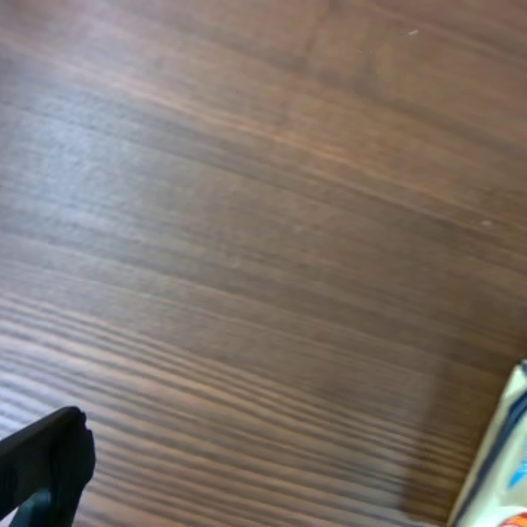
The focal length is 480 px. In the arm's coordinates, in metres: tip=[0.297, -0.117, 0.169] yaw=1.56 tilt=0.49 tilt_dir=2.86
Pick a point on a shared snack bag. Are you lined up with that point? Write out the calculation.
Shared snack bag: pixel (516, 495)
Where the gripper would land: (283, 327)
Gap right in the image ≈ 0.132 m
Gap up in the image ≈ -0.094 m
Image right, in the arm's axes = (cos(yaw), sin(yaw)) = (cos(1.56), sin(1.56)) = (0.011, 1.000)
Image up, in the arm's axes = (-sin(yaw), cos(yaw)) = (-1.000, 0.011)
Move = gap right * image right + gap up * image up = 0.132 * (0.011, 1.000) + (-0.094) * (-1.000, 0.011) = (0.095, 0.131) m
Goal = tip + move = (0.297, -0.117) + (0.095, 0.131) = (0.392, 0.014) m
Distance to move = sqrt(0.095^2 + 0.131^2) = 0.162 m
Lined up (within 0.02 m)? 0.162 >= 0.02, so no
